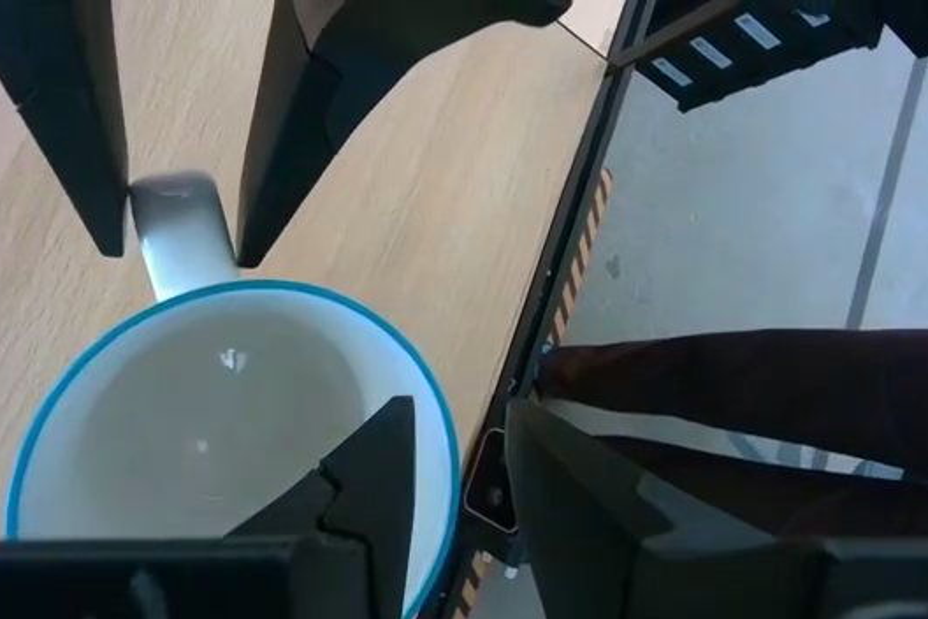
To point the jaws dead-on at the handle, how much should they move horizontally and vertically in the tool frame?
left 0.059 m, then up 0.039 m
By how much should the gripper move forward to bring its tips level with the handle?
0.020 m
